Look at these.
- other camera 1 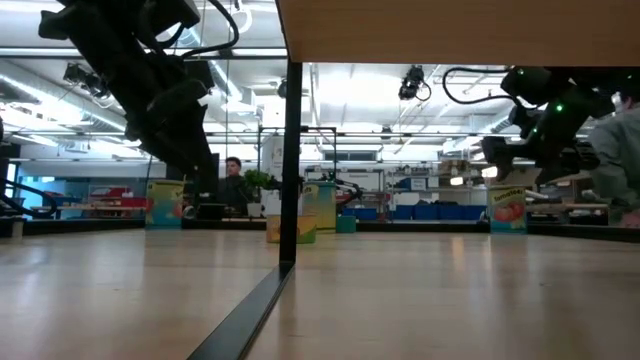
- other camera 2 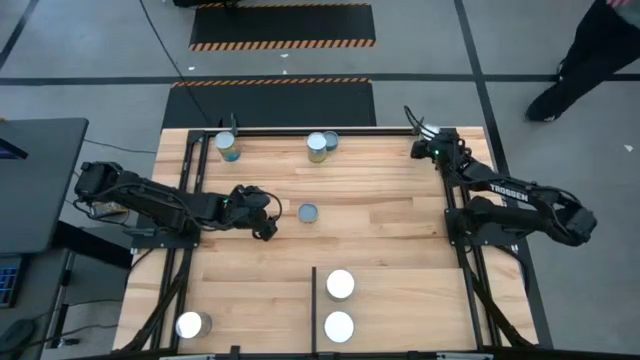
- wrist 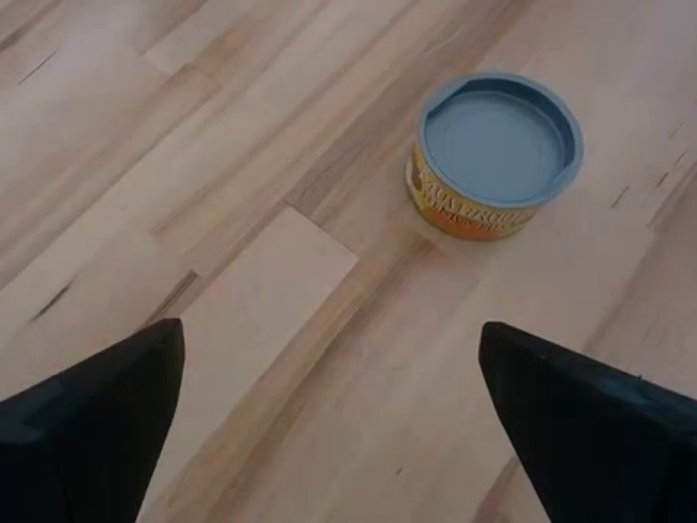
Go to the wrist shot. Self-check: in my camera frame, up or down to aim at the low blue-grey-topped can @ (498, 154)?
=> Up
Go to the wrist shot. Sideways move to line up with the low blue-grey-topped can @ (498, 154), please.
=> Right 2.8 inches
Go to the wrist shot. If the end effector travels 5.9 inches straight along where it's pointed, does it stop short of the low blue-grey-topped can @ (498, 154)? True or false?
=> False
